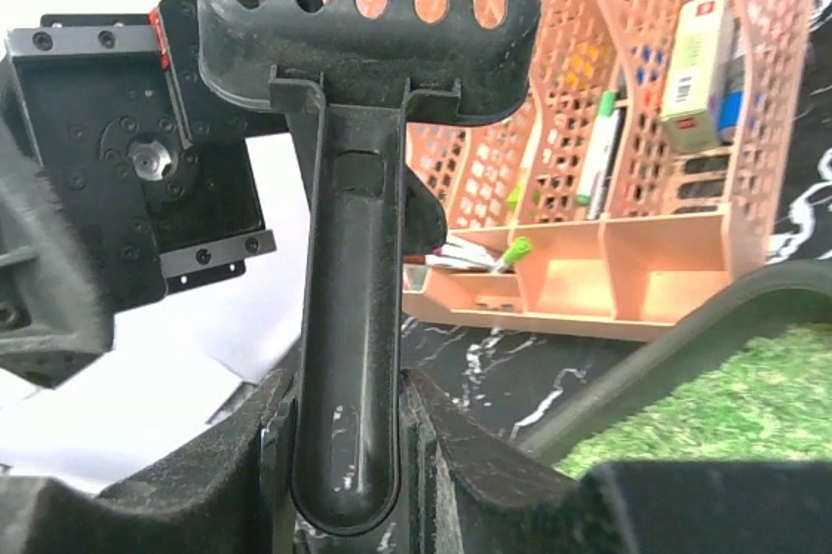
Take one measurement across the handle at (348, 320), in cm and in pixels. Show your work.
Real size ≈ 2.2 cm
Opposite edges: (304, 320), (397, 322)
Size in pixels = √((397 − 304)² + (322 − 320)²) = 93 px
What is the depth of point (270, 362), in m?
0.861
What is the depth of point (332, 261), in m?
0.139
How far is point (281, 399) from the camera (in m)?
0.120
